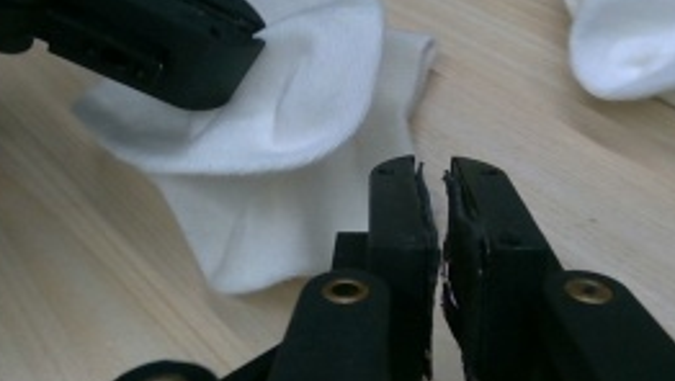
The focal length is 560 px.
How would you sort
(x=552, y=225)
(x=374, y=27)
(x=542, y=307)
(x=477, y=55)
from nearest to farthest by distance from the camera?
(x=542, y=307) < (x=374, y=27) < (x=552, y=225) < (x=477, y=55)

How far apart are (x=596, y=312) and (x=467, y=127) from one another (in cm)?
10.0

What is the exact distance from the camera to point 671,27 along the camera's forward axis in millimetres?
146

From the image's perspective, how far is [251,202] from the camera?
115mm

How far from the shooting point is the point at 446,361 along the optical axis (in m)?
0.124

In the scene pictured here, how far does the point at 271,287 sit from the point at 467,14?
10.7 cm

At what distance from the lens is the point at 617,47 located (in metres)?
0.146

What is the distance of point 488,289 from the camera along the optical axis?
71mm

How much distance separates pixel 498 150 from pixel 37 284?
12.9cm

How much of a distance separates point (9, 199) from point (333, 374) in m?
0.150

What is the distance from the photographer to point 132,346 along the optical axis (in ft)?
0.466

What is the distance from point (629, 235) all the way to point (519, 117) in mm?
44

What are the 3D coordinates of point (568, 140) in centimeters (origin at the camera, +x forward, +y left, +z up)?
(14.9, -6.4, 1.4)

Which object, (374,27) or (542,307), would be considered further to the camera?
(374,27)

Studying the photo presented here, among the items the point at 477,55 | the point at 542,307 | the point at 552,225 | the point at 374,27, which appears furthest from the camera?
the point at 477,55

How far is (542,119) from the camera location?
15.4 centimetres

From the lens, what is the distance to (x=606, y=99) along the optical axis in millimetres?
140

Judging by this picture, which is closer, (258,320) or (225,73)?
(225,73)

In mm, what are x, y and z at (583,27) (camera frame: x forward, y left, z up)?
(145, -67, 44)

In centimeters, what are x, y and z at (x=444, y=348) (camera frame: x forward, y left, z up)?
(11.9, -2.3, -3.4)

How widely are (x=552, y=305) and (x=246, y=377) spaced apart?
0.036m

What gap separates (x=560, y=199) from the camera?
0.141 m
